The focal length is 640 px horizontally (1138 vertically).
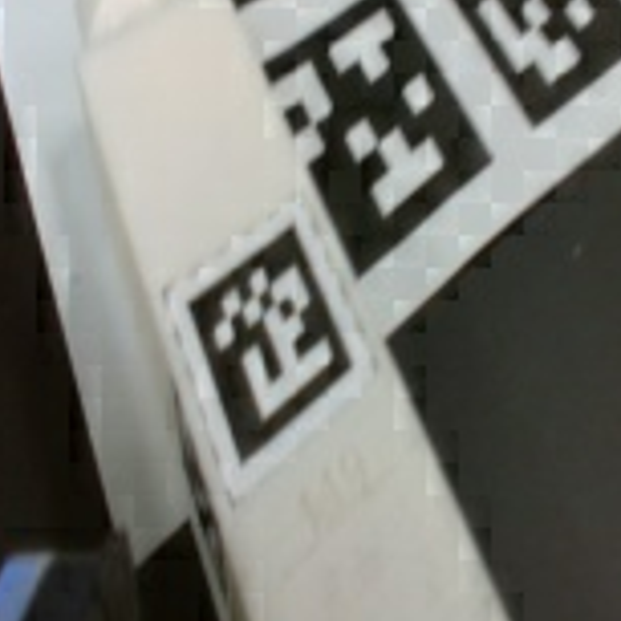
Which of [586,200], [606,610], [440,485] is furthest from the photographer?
[586,200]

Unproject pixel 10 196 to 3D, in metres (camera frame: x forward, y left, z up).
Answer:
(0.154, 0.069, 0.015)

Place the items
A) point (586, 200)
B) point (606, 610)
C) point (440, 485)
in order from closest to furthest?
point (440, 485), point (606, 610), point (586, 200)

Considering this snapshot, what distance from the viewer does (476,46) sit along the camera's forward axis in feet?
0.57

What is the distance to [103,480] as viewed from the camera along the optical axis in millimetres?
128

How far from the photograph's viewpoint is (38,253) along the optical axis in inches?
5.84

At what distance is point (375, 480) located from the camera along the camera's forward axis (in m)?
0.09

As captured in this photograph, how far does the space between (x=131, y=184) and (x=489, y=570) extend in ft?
0.25

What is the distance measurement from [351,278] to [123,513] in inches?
2.04

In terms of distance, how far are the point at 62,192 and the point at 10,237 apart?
0.040 feet

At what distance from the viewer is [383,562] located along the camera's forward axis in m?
0.09

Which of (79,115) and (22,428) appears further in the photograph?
(79,115)

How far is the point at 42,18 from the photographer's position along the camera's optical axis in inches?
6.93

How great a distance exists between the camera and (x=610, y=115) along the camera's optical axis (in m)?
0.17

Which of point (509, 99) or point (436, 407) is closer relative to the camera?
point (436, 407)

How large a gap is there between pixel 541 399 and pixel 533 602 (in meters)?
0.03

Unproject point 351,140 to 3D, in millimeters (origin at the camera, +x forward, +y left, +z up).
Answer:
(161, -10, 24)

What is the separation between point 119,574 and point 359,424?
35 mm

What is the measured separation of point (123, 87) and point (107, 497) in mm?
44

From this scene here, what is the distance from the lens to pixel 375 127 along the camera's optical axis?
0.533ft

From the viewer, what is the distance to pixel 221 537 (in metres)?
0.10

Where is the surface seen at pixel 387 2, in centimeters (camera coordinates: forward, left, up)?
(18.1, -2.2, 5.0)
